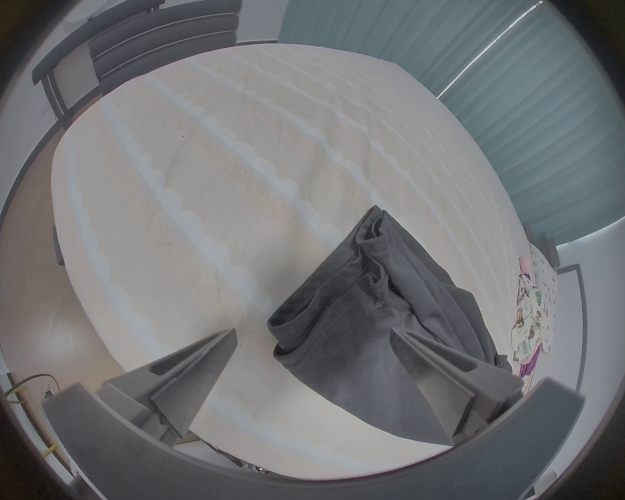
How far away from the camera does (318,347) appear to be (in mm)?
110

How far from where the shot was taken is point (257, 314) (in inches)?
4.27

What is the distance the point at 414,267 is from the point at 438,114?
73.4 cm

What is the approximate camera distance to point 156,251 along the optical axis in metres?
0.094

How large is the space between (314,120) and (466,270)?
12.02 inches

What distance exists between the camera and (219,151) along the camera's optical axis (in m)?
0.128

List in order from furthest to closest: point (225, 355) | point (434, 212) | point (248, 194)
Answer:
point (434, 212)
point (248, 194)
point (225, 355)

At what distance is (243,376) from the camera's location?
94 millimetres

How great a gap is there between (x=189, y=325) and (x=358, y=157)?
228mm

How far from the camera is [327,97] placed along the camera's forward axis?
20.4cm

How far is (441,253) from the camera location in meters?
0.189

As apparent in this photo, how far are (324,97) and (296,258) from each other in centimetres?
25.0

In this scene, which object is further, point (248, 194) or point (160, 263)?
point (248, 194)

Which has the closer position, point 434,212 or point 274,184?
point 274,184

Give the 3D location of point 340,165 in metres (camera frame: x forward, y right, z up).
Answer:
(0.167, 0.031, 0.089)

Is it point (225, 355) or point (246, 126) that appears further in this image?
point (246, 126)

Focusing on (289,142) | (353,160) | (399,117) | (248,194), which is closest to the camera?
(248,194)

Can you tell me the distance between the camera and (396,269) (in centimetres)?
13.2

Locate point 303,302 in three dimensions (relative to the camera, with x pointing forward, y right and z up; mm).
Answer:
(119, -6, -38)

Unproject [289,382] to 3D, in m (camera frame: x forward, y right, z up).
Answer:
(0.101, -0.015, -0.095)

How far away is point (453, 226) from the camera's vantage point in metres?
0.217

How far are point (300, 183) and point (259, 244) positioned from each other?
0.220 feet

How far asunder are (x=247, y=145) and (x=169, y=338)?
0.561 feet
